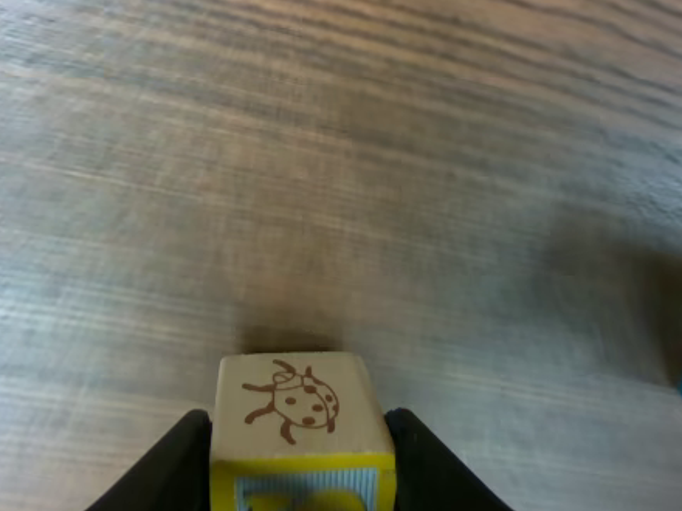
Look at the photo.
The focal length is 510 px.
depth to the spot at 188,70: 0.089 metres
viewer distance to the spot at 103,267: 0.099 metres
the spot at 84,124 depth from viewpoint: 0.089 metres
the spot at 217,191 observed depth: 0.097 metres
